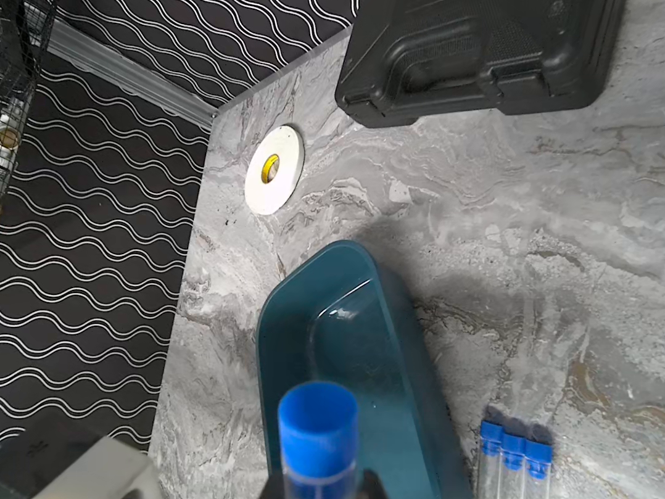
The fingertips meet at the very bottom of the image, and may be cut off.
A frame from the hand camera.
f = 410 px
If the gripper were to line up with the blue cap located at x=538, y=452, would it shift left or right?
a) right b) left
a
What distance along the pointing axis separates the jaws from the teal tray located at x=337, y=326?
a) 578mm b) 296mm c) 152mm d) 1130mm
b
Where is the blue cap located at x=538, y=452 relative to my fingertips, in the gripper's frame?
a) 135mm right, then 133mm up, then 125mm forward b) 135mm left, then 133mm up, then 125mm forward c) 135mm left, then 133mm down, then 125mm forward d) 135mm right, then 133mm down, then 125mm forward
d
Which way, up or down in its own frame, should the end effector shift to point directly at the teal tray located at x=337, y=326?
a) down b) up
a
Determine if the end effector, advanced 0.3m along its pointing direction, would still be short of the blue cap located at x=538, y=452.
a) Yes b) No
b
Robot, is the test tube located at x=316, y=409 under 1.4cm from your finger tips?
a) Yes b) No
b
